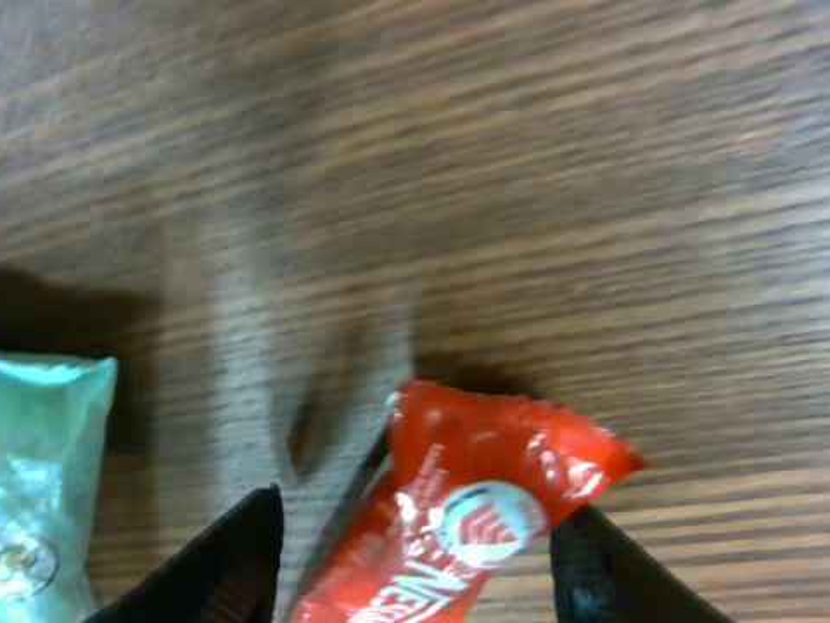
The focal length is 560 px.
Q1. Relative to the claw's center line in the wrist camera, how far up or down is the red packet in centimeters? Count down as positive.
A1. -2.4

Q2. Gripper needs to go left or right to reach the red packet?
A2. right

